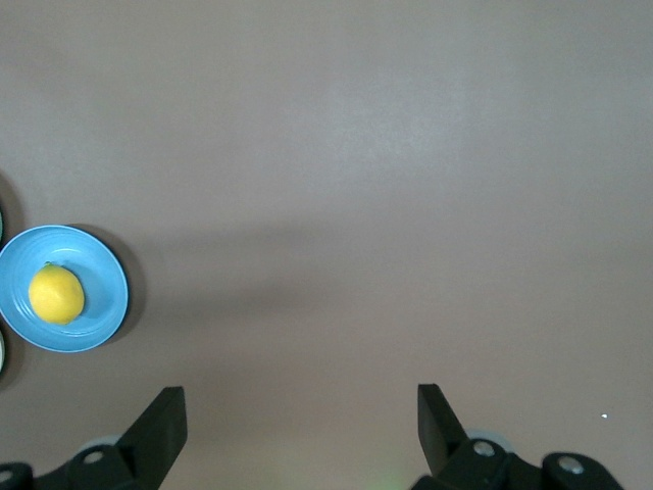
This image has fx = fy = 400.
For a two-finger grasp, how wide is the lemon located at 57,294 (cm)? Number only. 8.0
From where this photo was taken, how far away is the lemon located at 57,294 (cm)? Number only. 55.0
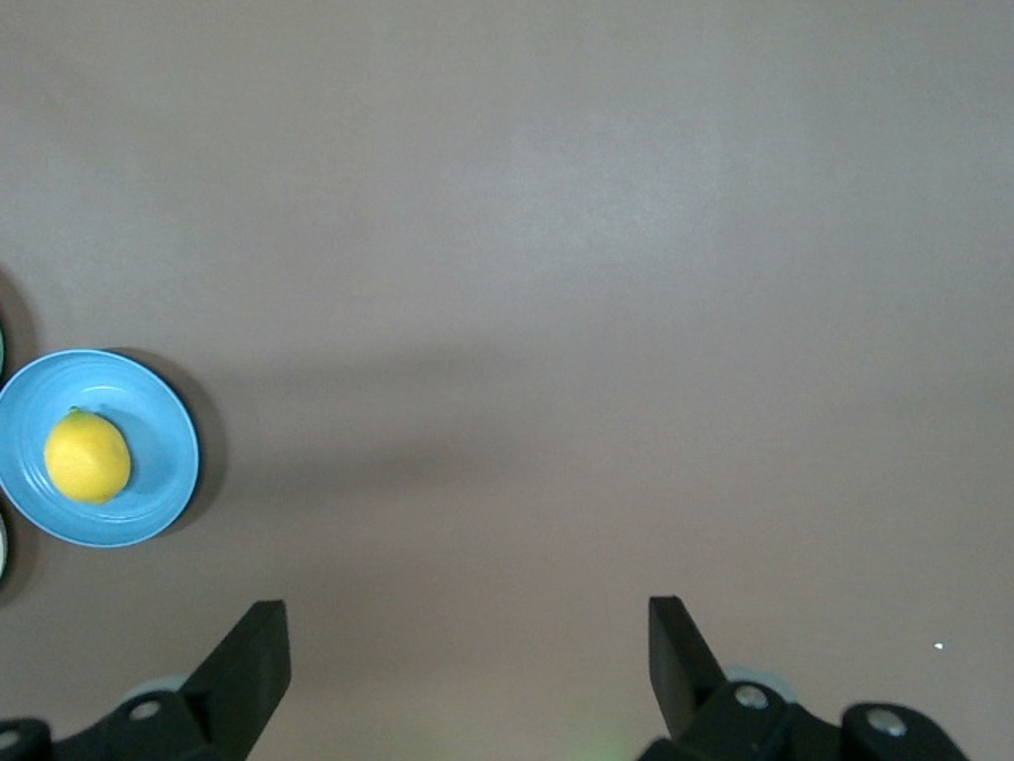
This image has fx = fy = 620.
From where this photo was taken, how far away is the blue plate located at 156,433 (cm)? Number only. 59.7
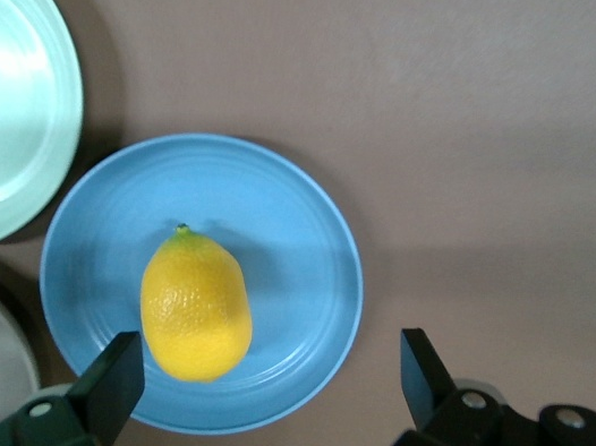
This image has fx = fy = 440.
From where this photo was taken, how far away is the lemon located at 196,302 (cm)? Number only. 23.1
